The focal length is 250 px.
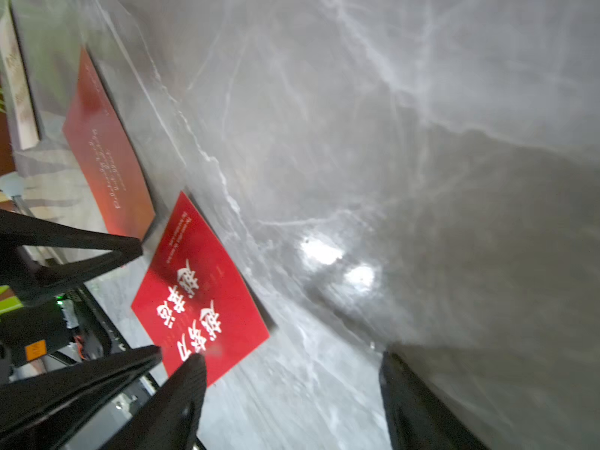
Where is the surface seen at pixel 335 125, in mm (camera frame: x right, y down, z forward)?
(13, -34, 93)

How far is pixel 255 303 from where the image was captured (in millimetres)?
135

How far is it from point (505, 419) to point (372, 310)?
48 millimetres

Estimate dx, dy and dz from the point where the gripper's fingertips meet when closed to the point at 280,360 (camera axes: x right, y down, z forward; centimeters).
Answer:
(-0.8, 1.6, 3.7)

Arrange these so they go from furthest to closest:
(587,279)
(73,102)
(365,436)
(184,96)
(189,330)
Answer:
1. (73,102)
2. (189,330)
3. (184,96)
4. (365,436)
5. (587,279)

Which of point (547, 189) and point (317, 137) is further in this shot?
point (317, 137)

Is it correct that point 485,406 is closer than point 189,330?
Yes

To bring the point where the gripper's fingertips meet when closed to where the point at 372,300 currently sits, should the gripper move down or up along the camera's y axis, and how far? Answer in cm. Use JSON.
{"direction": "up", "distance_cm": 2.4}

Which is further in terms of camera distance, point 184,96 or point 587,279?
point 184,96

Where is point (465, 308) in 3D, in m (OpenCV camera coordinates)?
(0.052, 0.024, 0.081)

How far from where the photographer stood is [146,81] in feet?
0.501

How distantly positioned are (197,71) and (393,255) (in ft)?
0.410

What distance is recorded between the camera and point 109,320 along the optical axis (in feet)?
0.931

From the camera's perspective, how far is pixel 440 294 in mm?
84

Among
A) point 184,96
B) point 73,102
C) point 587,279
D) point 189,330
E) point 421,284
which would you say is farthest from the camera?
point 73,102

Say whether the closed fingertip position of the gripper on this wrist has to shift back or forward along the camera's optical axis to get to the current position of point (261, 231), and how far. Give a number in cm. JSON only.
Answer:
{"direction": "forward", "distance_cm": 2.7}

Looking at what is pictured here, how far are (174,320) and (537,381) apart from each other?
201 millimetres

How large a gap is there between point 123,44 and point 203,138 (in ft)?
0.312

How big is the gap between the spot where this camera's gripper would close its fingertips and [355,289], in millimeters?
36

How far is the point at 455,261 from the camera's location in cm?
8.0

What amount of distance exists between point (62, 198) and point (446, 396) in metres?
0.395

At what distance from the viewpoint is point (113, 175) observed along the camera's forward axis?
0.201 metres

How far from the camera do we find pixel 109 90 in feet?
0.594

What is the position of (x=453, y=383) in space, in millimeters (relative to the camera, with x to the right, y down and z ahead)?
(52, 50, 87)

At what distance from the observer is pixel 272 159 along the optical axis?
0.111m

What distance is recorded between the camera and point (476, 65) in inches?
2.71
